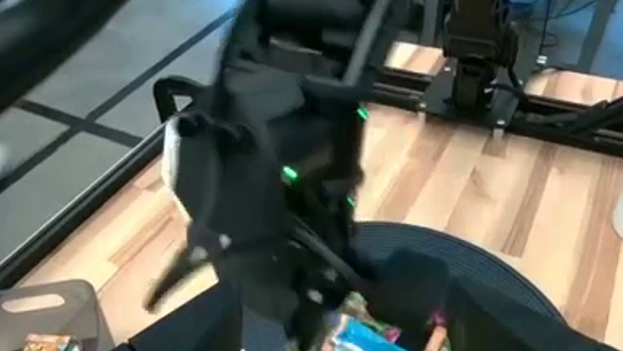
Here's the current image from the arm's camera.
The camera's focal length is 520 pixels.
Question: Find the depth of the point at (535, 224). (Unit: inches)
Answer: Maybe 23.6 inches.

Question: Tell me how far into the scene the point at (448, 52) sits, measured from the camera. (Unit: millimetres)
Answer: Looks like 686 millimetres.

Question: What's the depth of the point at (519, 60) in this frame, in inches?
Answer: Roughly 30.6 inches.

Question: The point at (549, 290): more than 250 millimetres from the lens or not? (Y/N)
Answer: Y

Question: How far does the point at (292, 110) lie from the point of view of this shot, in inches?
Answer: The point at (292, 110) sits about 10.2 inches away.

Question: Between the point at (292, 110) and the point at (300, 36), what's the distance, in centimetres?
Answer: Roughly 5.0 centimetres in a straight line.

